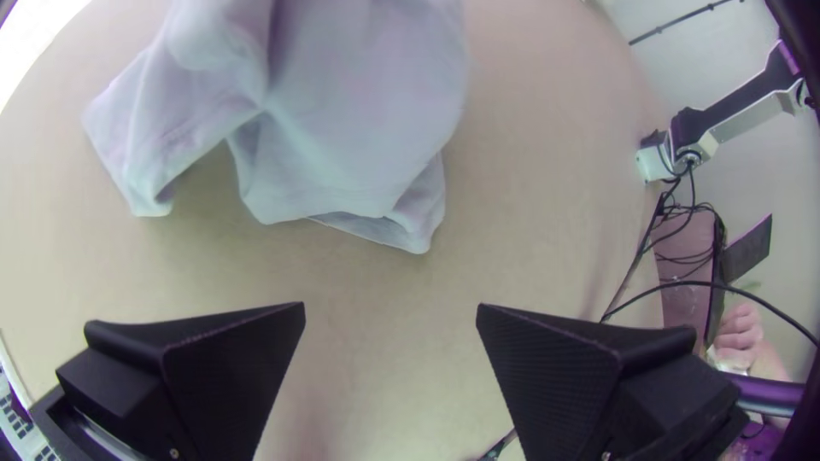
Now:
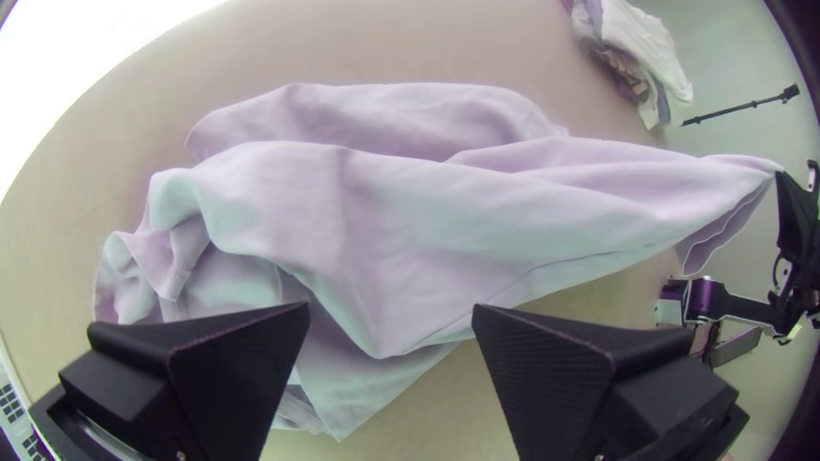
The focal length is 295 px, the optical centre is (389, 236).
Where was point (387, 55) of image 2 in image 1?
out of view
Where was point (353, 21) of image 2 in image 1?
out of view
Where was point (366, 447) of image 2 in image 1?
[261, 238]
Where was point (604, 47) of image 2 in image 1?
out of view
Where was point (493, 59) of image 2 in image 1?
out of view
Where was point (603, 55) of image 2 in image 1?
out of view
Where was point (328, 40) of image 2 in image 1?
out of view
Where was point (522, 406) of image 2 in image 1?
on the gripper
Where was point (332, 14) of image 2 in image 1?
out of view
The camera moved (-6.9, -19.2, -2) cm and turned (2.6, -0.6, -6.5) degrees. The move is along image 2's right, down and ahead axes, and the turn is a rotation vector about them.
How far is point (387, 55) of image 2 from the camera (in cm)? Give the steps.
In image 1: out of view, so can't triangulate
Estimated depth ≈ 23.8 cm
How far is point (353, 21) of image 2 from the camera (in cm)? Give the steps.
In image 1: out of view, so can't triangulate
Estimated depth ≈ 23.1 cm
